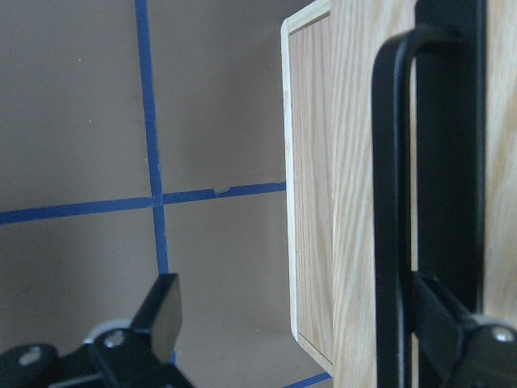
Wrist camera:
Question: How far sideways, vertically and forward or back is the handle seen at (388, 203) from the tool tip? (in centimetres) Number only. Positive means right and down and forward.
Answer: [3.4, -3.8, -1.3]

